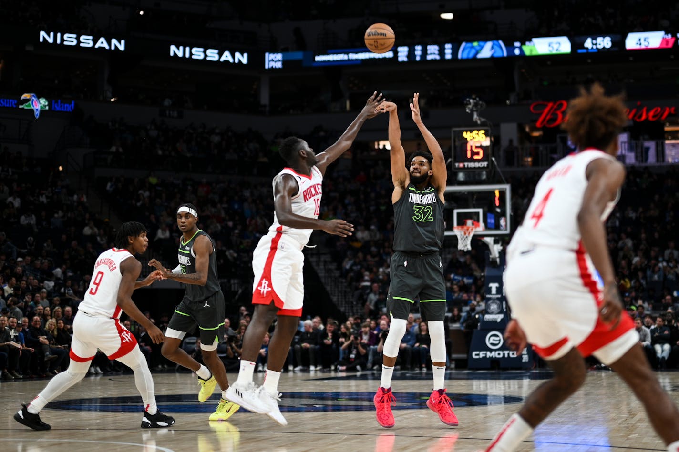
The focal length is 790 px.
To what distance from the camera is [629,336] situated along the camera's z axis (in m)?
3.83

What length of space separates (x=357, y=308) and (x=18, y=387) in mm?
13120

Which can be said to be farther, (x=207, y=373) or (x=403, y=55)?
(x=403, y=55)

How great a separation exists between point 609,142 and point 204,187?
85.5 ft

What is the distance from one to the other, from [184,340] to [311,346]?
312cm

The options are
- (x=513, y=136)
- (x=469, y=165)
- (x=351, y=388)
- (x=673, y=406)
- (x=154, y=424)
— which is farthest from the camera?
(x=513, y=136)

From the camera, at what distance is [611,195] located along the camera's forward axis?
377 centimetres

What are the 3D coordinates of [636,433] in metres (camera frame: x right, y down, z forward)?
(2.35, 1.64, 6.22)

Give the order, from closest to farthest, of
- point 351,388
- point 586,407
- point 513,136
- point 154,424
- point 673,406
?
point 673,406
point 154,424
point 586,407
point 351,388
point 513,136

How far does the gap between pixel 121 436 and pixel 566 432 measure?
11.8 ft

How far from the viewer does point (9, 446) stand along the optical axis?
5.75 meters

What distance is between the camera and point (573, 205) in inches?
150

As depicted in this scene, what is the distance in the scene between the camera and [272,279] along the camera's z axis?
6301mm

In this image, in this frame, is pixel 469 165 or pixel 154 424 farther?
pixel 469 165

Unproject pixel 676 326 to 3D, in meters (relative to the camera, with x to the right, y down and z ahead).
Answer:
(7.57, 2.26, 17.64)

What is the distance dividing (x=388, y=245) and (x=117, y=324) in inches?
801

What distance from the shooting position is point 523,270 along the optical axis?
3.86 m

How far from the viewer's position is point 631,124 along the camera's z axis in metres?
34.7

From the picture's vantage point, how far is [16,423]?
24.3 feet

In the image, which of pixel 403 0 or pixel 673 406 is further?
pixel 403 0

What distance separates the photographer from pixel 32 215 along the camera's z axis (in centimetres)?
2430

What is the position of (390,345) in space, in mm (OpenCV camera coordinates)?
(469, 1105, 7254)

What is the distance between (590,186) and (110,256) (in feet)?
15.1
